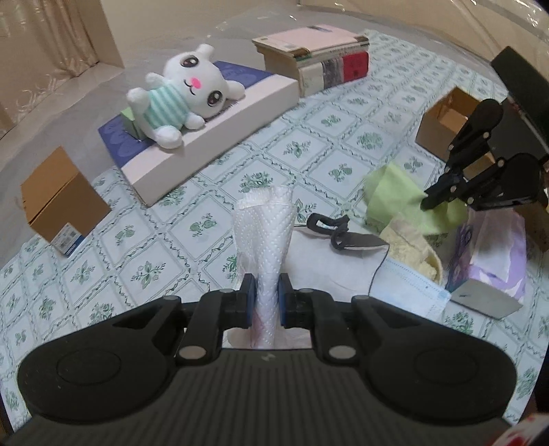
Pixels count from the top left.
Operator: Taking depth into account, what's the distance between the table near (x=165, y=247) and the black mask near (x=347, y=237)? In millimeters, please. Leave out the unit.
Robot: 235
Operator: quick q: pixel (x=419, y=221) farther from cam than the white quilted cloth near (x=264, y=233)? Write 1 for yes and 0 for no.
Robot: 1
Operator: Estimate depth: the table near (x=165, y=247). In millimeters, please. Leave out the unit.
Robot: 329
Operator: Quick one: the black mask near (x=347, y=237) or pixel (x=291, y=304), which is farther out from the camera?
Robot: black mask near (x=347, y=237)
Operator: what is distance between the white quilted cloth near (x=264, y=233) and pixel (x=404, y=191)
In millimeters, please. Leave out the unit.
Robot: 200
Operator: Can you estimate how far pixel (x=276, y=120) is from pixel (x=156, y=309)? In millimeters, please. Leave out the unit.
Robot: 430
Operator: hey which is further back, pixel (x=276, y=120) or pixel (x=156, y=309)
Robot: pixel (x=276, y=120)
